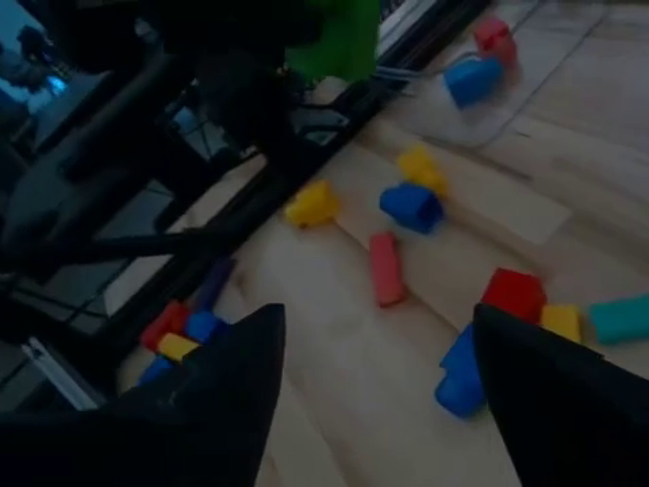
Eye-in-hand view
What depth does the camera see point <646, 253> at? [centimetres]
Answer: 29.4 centimetres
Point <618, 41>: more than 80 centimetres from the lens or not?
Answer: no
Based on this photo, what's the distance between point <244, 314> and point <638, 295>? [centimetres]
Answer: 37.1 centimetres
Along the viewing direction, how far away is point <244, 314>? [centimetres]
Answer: 49.6 centimetres
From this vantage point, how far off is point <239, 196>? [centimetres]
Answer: 61.4 centimetres
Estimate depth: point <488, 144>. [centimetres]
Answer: 43.7 centimetres
